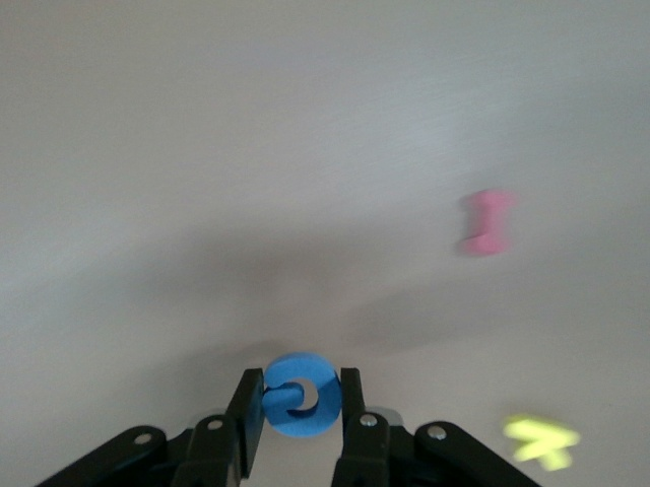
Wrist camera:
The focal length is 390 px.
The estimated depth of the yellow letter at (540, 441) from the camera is 0.21 m.
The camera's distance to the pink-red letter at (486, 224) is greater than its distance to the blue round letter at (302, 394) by 0.05 m.
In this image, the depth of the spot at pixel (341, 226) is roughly 0.21 m.
